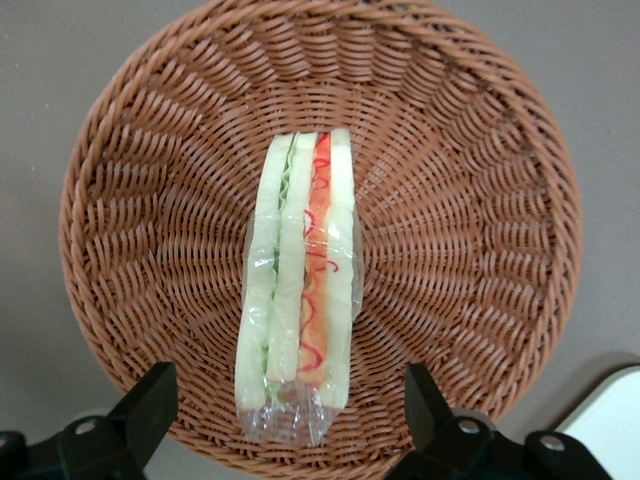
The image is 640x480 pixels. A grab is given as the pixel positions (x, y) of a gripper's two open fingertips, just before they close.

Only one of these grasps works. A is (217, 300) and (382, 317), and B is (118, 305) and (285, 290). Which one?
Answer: A

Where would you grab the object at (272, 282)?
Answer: [[219, 273], [384, 258]]

